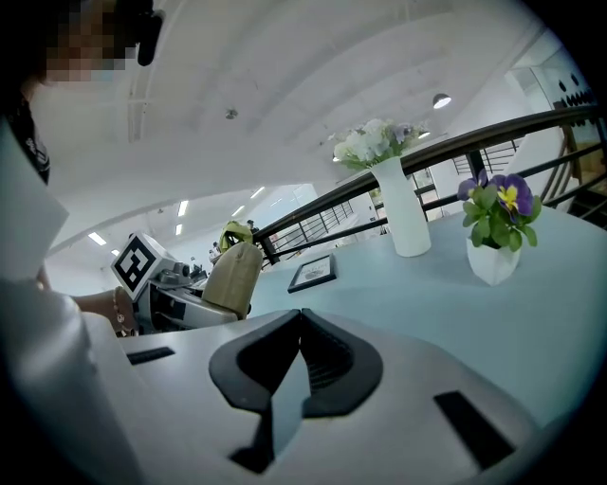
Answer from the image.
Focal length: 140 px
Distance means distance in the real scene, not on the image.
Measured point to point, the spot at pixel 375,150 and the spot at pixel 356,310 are 31.0 cm apart.
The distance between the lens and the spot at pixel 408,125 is 25.2 cm.
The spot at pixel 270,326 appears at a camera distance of 7.7 cm.
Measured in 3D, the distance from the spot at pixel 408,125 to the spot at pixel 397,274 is 36.4 cm.
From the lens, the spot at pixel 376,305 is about 22.4 cm away.
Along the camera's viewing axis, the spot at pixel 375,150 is 24.0 cm out.
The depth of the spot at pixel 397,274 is 27.3 cm.
